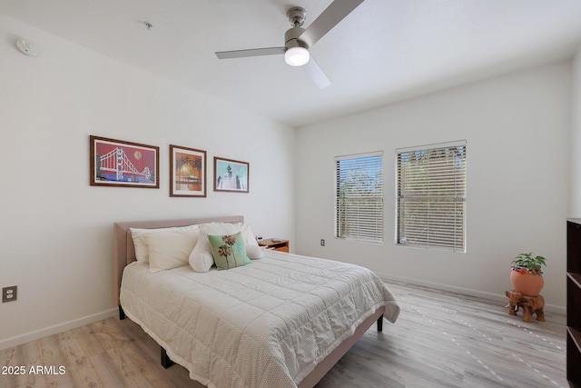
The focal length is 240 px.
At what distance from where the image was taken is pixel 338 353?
5.47 feet

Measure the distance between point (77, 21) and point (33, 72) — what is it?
2.01 ft

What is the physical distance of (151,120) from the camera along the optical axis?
9.44ft

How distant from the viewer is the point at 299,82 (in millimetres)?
3035

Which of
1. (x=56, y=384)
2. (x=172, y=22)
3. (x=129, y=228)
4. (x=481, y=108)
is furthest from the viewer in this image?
(x=481, y=108)

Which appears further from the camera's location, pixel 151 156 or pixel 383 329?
pixel 151 156

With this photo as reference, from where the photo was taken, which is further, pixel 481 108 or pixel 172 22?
pixel 481 108

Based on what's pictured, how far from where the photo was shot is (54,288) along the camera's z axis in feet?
7.32

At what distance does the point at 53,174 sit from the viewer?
2.22 meters

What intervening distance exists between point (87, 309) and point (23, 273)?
2.08 ft

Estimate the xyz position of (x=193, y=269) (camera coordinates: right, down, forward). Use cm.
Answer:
(-88, 69, 222)

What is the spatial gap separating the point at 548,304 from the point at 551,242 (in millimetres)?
686

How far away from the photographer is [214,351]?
1353 mm

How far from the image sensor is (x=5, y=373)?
5.57ft

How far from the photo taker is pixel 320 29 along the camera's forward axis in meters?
1.66

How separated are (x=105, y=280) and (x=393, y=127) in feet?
13.6

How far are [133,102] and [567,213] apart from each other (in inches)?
192

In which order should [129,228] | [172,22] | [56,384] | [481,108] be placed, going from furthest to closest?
[481,108] > [129,228] > [172,22] > [56,384]

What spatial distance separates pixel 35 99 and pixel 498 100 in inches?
191

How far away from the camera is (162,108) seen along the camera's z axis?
117 inches

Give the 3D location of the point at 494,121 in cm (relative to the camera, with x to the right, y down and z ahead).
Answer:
(249, -89, 298)

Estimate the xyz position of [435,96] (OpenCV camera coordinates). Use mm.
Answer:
(2004, -1344, 3375)

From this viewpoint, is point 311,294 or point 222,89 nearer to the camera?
point 311,294
